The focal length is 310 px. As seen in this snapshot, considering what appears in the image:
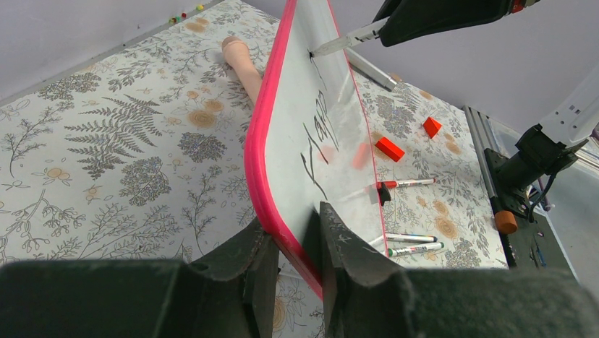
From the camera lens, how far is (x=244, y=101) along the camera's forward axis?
52.6 centimetres

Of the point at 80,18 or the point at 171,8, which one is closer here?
the point at 80,18

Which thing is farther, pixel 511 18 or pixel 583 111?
pixel 511 18

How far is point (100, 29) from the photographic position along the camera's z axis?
1.596ft

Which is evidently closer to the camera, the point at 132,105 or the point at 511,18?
the point at 132,105

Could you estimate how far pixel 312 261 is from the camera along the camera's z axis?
0.382 ft

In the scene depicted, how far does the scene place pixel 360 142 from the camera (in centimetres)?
32.8

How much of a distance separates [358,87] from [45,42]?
56.5 cm

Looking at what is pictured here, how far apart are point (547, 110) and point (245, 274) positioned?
105.0 cm

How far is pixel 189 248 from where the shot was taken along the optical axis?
1.051ft

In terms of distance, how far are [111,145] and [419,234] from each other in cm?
43.2

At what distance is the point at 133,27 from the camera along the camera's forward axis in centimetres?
55.4

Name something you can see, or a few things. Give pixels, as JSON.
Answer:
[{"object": "whiteboard", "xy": [334, 124]}]

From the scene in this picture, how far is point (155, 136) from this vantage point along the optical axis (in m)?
0.406

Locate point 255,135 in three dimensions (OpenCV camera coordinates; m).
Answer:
(-0.015, -0.012, 0.108)

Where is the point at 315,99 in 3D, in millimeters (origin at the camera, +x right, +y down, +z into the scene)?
(11, -45, 203)

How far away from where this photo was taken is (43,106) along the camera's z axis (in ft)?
1.237

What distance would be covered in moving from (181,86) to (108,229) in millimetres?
270
